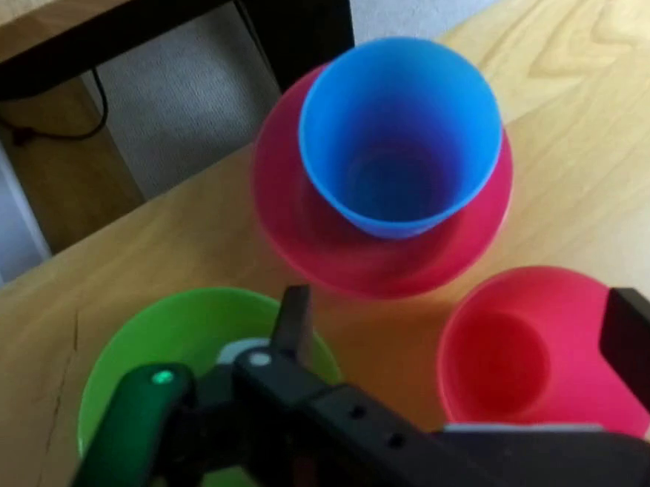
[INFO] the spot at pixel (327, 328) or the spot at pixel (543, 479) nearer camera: The spot at pixel (543, 479)
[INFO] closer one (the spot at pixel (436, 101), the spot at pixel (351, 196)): The spot at pixel (436, 101)
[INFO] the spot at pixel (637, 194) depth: 276 millimetres
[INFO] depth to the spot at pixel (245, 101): 1159 millimetres
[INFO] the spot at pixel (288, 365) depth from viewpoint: 113 millimetres
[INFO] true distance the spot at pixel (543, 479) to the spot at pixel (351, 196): 219 millimetres
